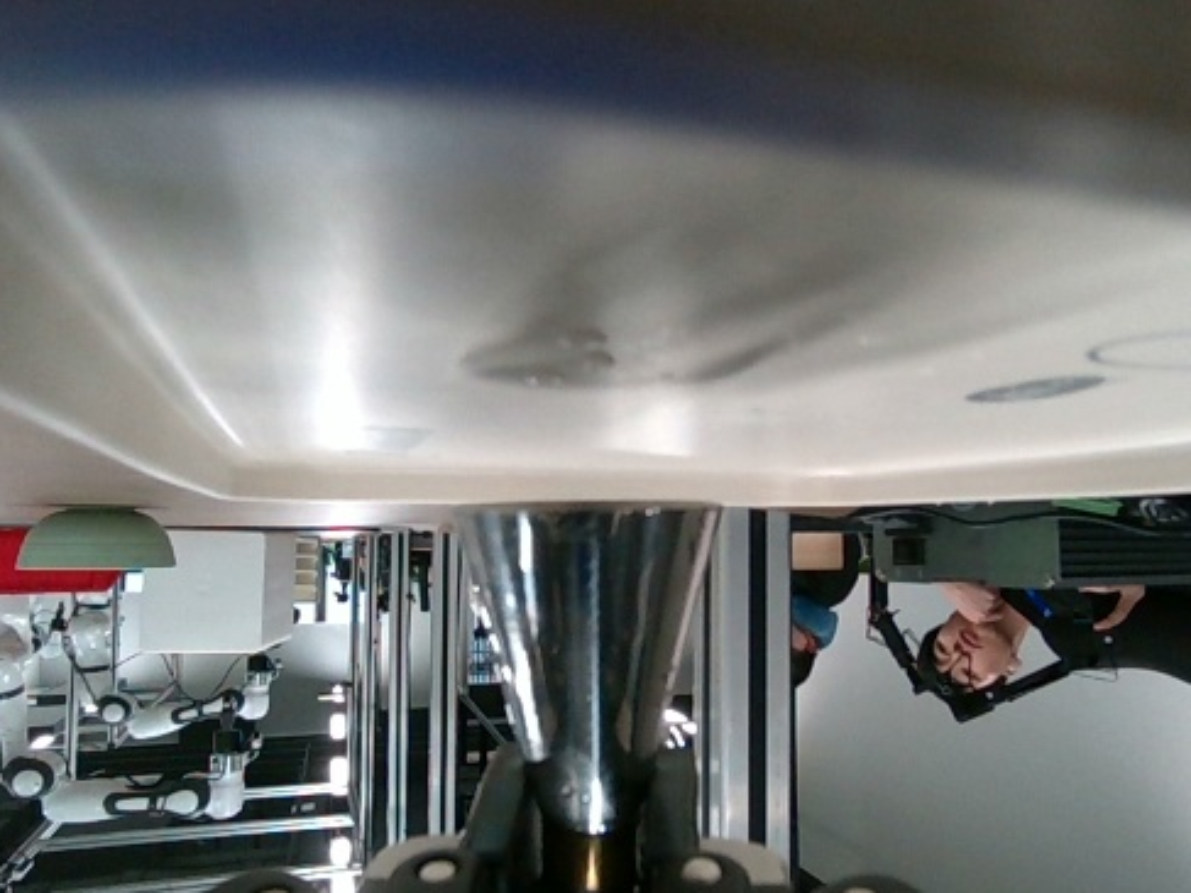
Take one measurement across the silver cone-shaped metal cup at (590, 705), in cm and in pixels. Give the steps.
True size ≈ 4.6 cm
Endpoints: (587, 508), (593, 833)
Size in pixels = √((593 − 587)² + (833 − 508)²) = 325 px
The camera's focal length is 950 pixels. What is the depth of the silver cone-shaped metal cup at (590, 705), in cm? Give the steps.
Distance = focal length × true size ÷ size in pixels = 950 × 4.6 ÷ 325 = 13.4 cm
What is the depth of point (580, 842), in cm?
13.1
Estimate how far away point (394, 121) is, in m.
0.060
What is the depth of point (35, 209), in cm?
7.5
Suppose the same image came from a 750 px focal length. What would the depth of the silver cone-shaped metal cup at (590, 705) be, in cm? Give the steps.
Distance = focal length × true size ÷ size in pixels = 750 × 4.6 ÷ 325 = 10.6 cm
